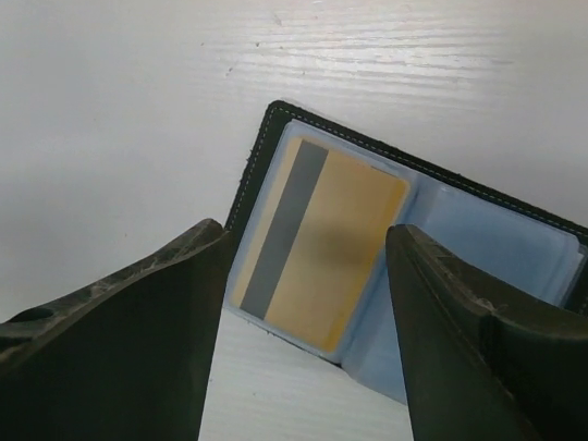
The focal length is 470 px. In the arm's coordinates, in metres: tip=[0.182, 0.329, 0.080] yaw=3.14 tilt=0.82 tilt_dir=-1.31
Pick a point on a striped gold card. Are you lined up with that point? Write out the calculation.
Striped gold card: at (335, 198)
Where the gripper would land if lowered straight down: (344, 209)
Gap right in the image ≈ -0.004 m
Gap up in the image ≈ 0.004 m
Image right, in the arm's axes = (cos(yaw), sin(yaw)) = (cos(3.14), sin(3.14)) = (-1.000, 0.002)
Image up, in the arm's axes = (-sin(yaw), cos(yaw)) = (-0.002, -1.000)
Move = gap right × image right + gap up × image up = -0.004 × (-1.000, 0.002) + 0.004 × (-0.002, -1.000) = (0.004, -0.004) m
Goal = tip + move = (0.182, 0.329) + (0.004, -0.004) = (0.186, 0.325) m
Distance to move = √(0.004² + (-0.004)²) = 0.006 m
Lined up (within 0.02 m)? 0.006 < 0.02, so yes
